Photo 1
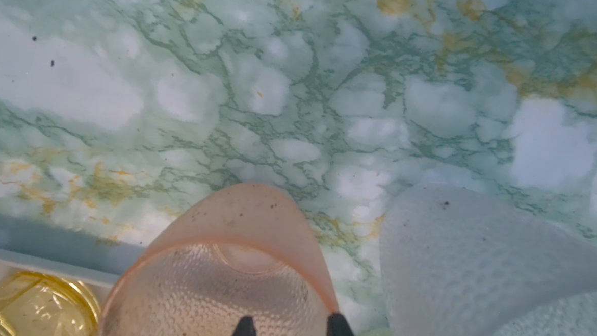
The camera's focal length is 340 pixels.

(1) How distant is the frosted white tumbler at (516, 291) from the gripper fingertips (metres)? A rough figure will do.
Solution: Roughly 0.06 metres
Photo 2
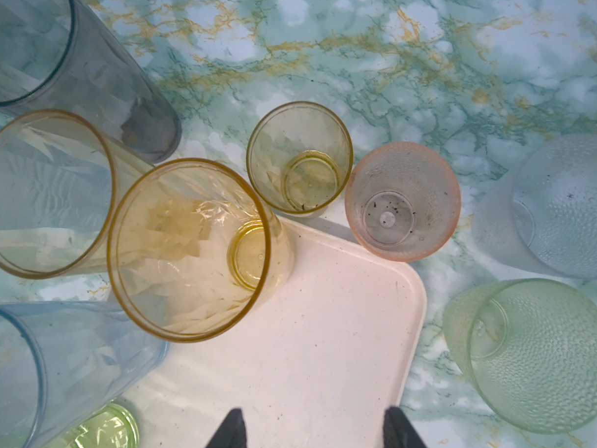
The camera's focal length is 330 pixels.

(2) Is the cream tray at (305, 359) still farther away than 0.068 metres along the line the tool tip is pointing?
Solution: Yes
